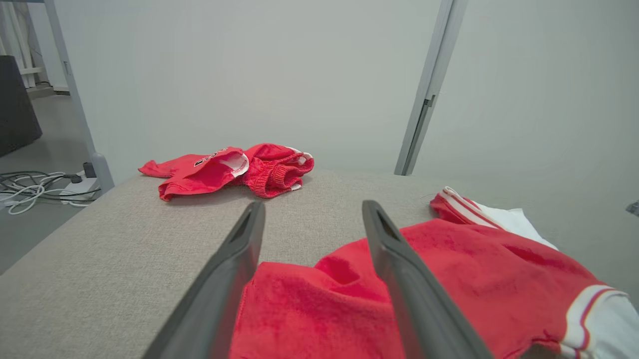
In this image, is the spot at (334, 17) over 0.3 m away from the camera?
Yes.
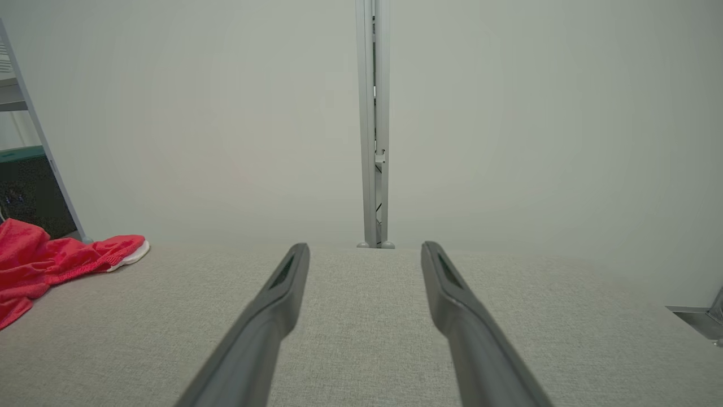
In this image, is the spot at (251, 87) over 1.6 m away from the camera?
No.
